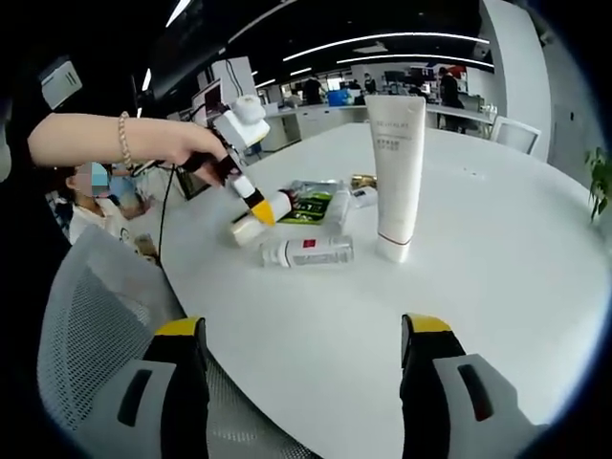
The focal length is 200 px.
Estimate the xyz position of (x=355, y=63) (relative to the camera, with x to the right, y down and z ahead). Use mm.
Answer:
(1515, -4838, 4248)

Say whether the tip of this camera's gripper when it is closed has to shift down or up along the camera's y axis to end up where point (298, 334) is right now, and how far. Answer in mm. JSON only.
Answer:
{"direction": "down", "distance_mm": 51}

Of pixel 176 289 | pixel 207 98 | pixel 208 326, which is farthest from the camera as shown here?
pixel 207 98

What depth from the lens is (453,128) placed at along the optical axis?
2355mm

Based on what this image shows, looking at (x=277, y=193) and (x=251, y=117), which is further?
(x=277, y=193)

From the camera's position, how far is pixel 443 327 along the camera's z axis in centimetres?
7.5

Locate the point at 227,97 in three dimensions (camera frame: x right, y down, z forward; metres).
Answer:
(-1.708, -3.004, 3.614)

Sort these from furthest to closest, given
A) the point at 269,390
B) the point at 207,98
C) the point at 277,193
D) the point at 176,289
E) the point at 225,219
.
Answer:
the point at 207,98 > the point at 225,219 > the point at 277,193 > the point at 176,289 > the point at 269,390

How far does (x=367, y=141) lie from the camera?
692 millimetres

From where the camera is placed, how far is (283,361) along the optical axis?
16.5cm

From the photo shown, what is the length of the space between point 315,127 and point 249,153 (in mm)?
1752

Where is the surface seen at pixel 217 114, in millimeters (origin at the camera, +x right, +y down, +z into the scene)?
(-126, -172, 245)

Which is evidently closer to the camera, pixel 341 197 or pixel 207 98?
pixel 341 197

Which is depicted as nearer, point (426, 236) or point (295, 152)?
point (426, 236)

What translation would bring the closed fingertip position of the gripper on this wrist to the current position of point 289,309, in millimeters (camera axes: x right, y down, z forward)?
(-27, 33, 88)

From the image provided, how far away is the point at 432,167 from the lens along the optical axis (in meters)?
0.423

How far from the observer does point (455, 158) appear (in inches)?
17.90

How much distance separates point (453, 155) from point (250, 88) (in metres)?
4.946

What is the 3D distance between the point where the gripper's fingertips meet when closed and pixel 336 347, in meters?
0.072

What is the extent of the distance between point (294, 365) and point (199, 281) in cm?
19.7

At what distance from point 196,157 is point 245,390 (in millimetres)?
295

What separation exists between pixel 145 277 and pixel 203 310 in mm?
134

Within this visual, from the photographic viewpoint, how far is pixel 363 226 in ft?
0.997

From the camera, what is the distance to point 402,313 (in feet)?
0.586

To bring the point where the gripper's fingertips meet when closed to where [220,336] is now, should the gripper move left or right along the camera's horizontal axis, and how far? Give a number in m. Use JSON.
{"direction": "left", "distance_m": 0.107}

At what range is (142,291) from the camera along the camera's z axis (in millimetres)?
222

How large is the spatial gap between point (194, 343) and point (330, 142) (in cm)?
82.1
